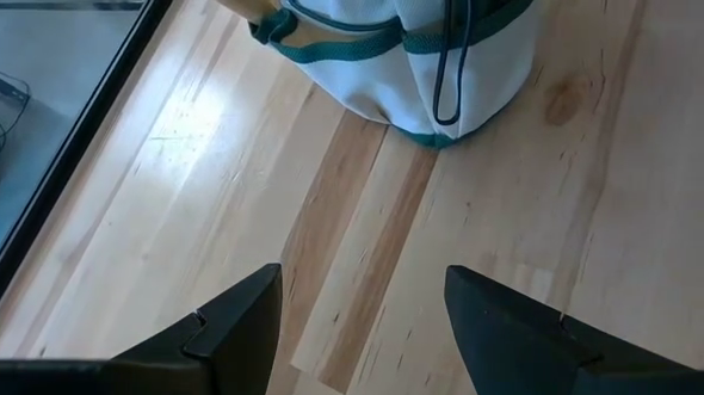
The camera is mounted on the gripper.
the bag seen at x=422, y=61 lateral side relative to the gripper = Right
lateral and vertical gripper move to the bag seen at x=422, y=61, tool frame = 0.04 m right and 0.06 m up
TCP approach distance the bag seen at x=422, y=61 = 0.11 m
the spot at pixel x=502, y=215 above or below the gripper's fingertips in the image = Above
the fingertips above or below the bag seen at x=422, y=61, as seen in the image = Below
